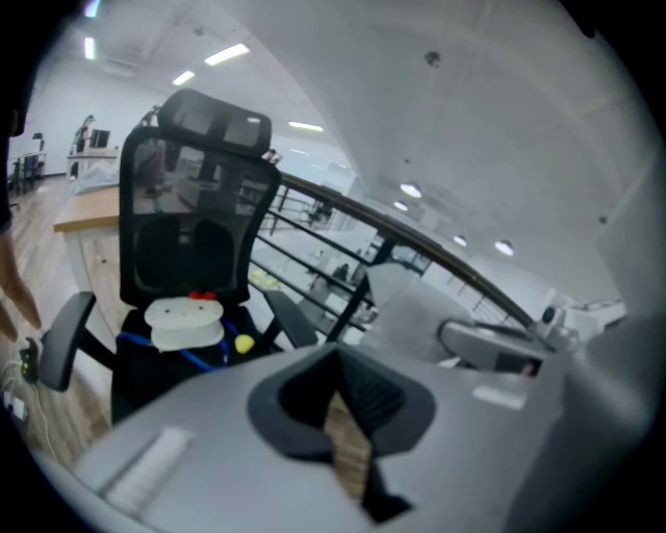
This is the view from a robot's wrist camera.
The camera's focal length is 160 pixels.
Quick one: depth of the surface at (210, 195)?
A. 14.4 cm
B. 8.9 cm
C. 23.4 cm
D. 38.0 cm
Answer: D.
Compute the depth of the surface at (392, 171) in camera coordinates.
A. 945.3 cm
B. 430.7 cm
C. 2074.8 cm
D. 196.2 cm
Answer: B.
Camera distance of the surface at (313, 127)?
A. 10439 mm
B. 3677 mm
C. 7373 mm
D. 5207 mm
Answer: B.
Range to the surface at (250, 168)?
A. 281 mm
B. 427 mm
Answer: B.
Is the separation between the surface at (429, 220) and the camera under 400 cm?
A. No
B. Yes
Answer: A.
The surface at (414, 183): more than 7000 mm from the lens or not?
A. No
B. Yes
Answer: A.
